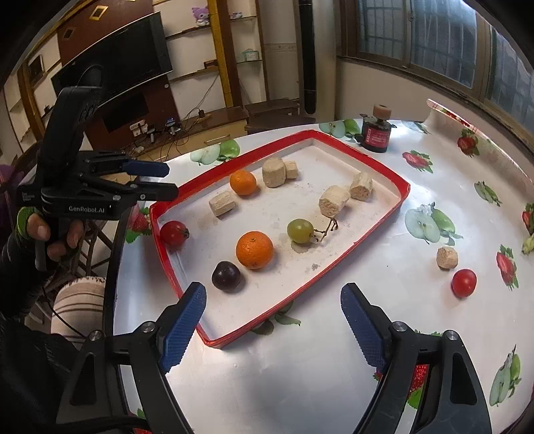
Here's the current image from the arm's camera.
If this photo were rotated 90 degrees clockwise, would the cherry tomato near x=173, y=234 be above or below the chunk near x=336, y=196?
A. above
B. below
A
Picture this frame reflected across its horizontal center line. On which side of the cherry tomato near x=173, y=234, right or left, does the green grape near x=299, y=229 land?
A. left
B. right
B
